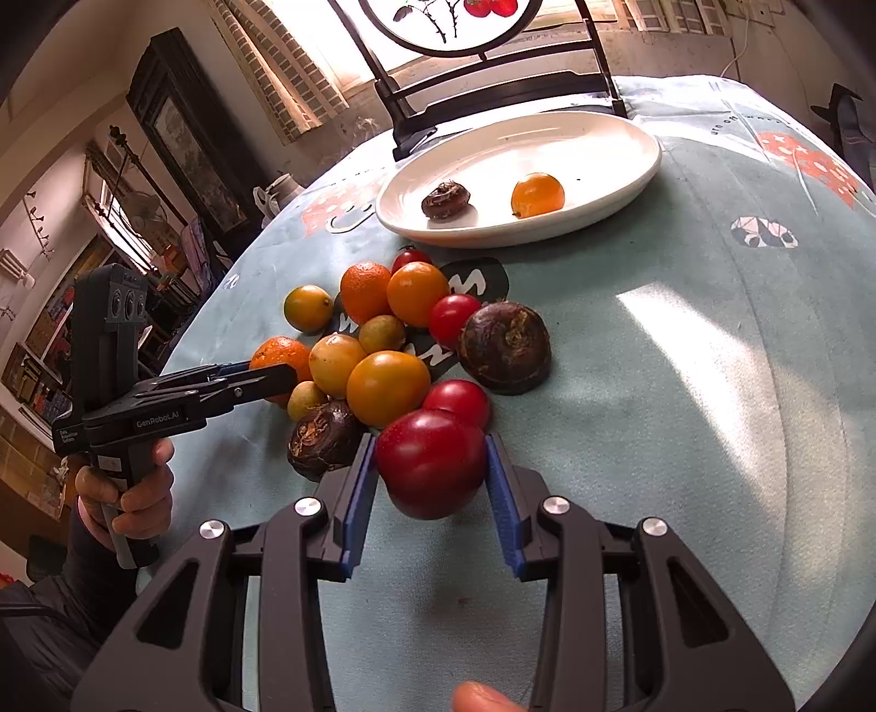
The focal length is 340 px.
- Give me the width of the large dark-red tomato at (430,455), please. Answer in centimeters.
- I'd say 3.6cm.
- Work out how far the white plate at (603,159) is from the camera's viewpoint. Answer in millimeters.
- 234mm from the camera.
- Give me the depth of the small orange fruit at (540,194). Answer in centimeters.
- Roughly 18.7cm from the viewpoint.
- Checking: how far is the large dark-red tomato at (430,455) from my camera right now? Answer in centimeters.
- Estimated at 10.2cm.
